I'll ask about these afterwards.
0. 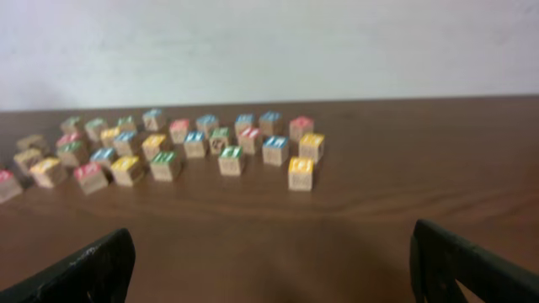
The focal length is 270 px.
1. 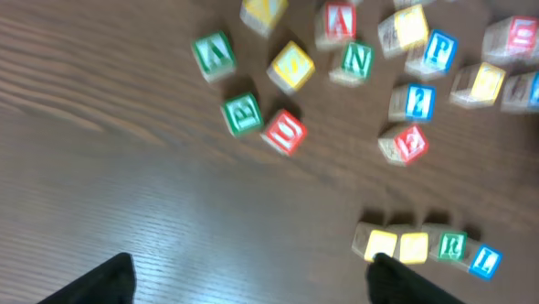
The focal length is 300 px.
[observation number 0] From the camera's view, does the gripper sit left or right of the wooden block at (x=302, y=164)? Left
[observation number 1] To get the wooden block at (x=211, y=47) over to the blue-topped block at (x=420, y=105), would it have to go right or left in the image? Right
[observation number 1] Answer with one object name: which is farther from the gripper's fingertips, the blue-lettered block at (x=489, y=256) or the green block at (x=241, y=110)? The blue-lettered block
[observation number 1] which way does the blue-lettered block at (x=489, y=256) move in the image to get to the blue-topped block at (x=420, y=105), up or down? Up
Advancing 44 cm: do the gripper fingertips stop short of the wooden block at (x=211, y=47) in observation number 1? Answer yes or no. No
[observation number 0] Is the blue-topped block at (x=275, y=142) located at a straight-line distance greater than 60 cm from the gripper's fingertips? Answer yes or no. No
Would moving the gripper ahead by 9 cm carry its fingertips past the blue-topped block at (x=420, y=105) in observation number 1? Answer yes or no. No
